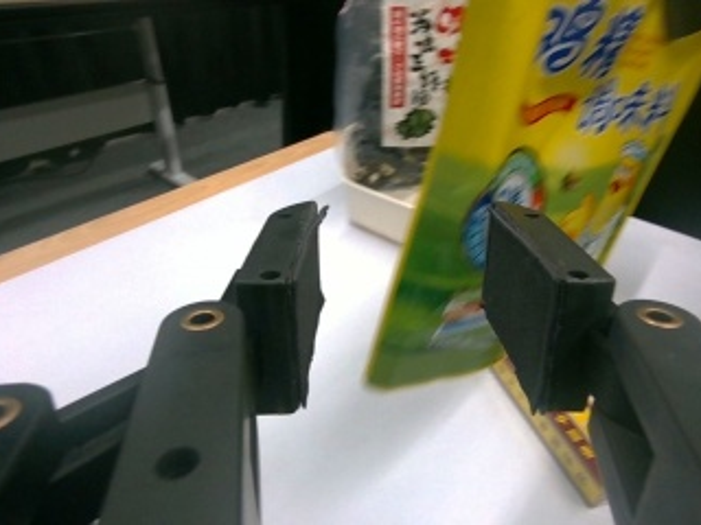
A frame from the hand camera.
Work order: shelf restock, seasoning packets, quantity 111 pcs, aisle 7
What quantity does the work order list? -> 111 pcs
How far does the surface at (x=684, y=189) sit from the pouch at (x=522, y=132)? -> Around 65.1 centimetres, point to point.
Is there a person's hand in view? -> No, there is no hand in view.
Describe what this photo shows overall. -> A black two-fingered gripper reaches over a white tabletop with a wooden edge. Near its right finger is a yellow and green packet with Chinese writing, and behind that is a clear package with dark contents and a pale base. The background is dark, with a grey floor and a metal leg at the left.
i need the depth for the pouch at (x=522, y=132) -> Maybe 14.1 centimetres.
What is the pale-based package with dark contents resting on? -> It is resting on the white tabletop.
